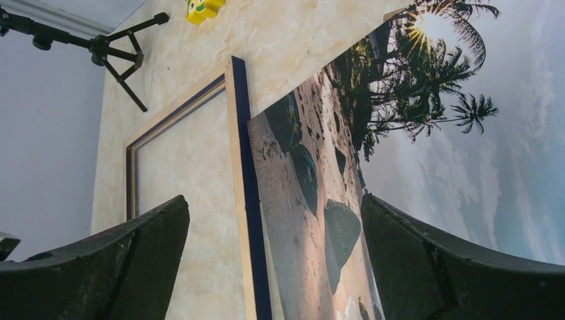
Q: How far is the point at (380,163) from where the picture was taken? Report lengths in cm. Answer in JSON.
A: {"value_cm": 20.5}
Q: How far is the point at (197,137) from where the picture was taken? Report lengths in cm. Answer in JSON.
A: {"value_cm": 38.9}
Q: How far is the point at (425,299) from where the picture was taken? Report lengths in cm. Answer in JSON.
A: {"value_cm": 8.4}
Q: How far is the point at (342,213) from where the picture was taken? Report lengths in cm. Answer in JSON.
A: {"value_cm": 22.4}
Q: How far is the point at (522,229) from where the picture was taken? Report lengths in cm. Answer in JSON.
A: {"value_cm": 14.9}
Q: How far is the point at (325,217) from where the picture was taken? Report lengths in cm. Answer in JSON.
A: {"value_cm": 23.4}
